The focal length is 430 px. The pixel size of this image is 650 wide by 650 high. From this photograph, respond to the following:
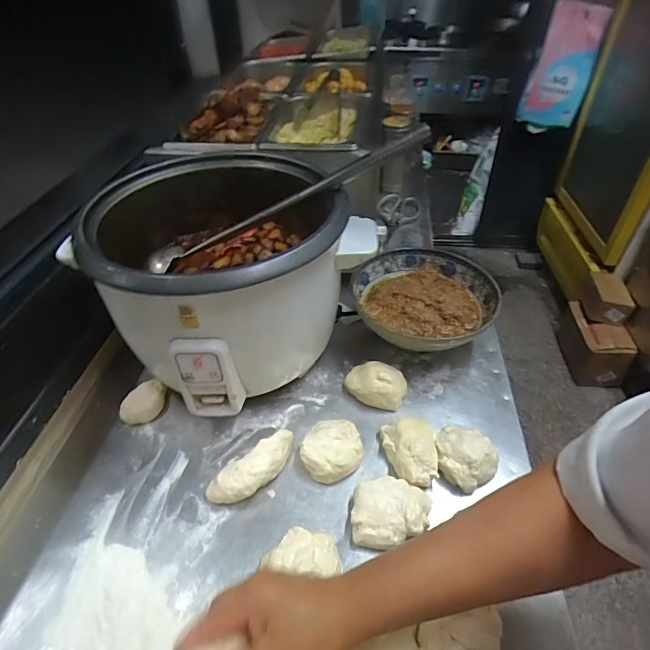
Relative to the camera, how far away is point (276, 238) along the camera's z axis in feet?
2.118

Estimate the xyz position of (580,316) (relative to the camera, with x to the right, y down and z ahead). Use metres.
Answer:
(1.001, -0.032, 1.684)

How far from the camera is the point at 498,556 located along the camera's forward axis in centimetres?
31.0

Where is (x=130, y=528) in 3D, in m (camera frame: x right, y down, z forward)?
(-0.217, 0.227, 0.479)

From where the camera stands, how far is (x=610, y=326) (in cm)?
159.5

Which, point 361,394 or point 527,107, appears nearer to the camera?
point 361,394

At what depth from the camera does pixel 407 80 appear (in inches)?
94.78

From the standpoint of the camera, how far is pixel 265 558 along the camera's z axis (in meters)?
0.434

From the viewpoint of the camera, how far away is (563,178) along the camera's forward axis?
81.15 inches

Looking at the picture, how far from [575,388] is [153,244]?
64.54 inches

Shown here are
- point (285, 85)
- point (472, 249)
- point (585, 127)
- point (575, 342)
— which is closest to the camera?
point (285, 85)

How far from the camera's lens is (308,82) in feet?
3.082

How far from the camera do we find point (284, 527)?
479mm

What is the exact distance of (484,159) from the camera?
8.185 feet

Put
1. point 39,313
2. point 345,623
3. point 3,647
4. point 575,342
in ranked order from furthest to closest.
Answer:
point 575,342 > point 39,313 > point 3,647 > point 345,623

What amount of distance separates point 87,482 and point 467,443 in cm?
46.6

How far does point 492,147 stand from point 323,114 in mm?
2011

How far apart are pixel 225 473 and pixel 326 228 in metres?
0.301

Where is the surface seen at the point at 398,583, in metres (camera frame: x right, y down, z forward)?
(0.054, 0.189, 0.313)

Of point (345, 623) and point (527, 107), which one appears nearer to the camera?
point (345, 623)

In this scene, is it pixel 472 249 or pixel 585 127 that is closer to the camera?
pixel 585 127

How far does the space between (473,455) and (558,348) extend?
152.4cm

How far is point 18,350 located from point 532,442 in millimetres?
1472
